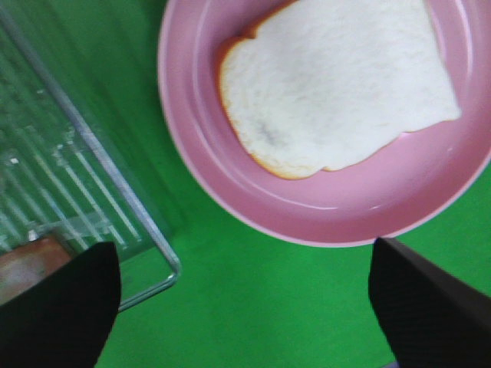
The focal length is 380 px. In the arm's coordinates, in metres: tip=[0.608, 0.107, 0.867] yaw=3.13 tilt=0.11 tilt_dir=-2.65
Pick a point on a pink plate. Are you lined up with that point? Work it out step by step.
Pink plate: pixel (393, 192)
Where the gripper would land: (223, 158)
Error right in the picture ≈ 0.116 m
Error up in the picture ≈ -0.027 m
Picture right, in the arm's axes = (cos(yaw), sin(yaw)) = (cos(3.13), sin(3.13)) = (-1.000, 0.012)
Picture up, in the arm's axes = (-sin(yaw), cos(yaw)) = (-0.012, -1.000)
Move = error right · picture right + error up · picture up = 0.116 · (-1.000, 0.012) + (-0.027) · (-0.012, -1.000) = (-0.116, 0.028) m
Target = tip + move = (0.608, 0.107) + (-0.116, 0.028) = (0.492, 0.135) m
Distance to move = √((-0.116)² + 0.028²) = 0.119 m
Lined up (within 0.02 m)? 0.119 ≥ 0.02, so no
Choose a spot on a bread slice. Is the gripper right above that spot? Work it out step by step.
Bread slice: pixel (324, 80)
Where the gripper would land: (223, 158)
Error right in the picture ≈ 0.056 m
Error up in the picture ≈ 0.050 m
Picture right, in the arm's axes = (cos(yaw), sin(yaw)) = (cos(3.13), sin(3.13)) = (-1.000, 0.012)
Picture up, in the arm's axes = (-sin(yaw), cos(yaw)) = (-0.012, -1.000)
Move = error right · picture right + error up · picture up = 0.056 · (-1.000, 0.012) + 0.050 · (-0.012, -1.000) = (-0.057, -0.049) m
Target = tip + move = (0.608, 0.107) + (-0.057, -0.049) = (0.551, 0.058) m
Distance to move = √((-0.057)² + (-0.049)²) = 0.075 m
Lined up (within 0.02 m)? 0.075 ≥ 0.02, so no
